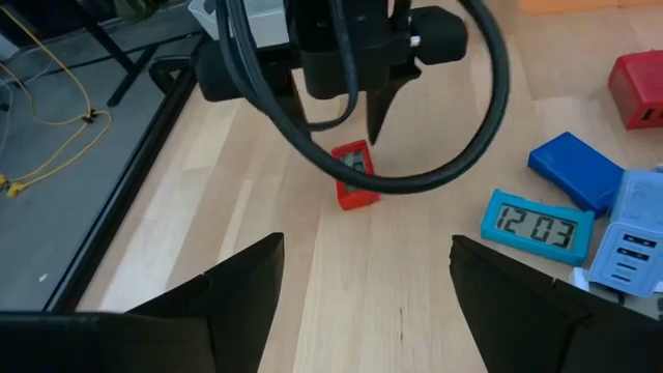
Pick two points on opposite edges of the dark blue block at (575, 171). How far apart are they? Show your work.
True size ≈ 3.9 cm
Edges: (562, 191), (592, 148)
Size in pixels = √((592 − 562)² + (191 − 148)²) = 52 px
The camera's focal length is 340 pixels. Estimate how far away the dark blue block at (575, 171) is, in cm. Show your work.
Distance = focal length × true size / size in pixels = 340 × 3.9 / 52 = 25.5 cm
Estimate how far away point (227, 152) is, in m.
0.389
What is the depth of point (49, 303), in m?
0.316
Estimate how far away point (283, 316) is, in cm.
25.6
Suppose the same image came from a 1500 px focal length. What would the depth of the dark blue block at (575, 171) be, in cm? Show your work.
Distance = focal length × true size / size in pixels = 1500 × 3.9 / 52 = 112.5 cm
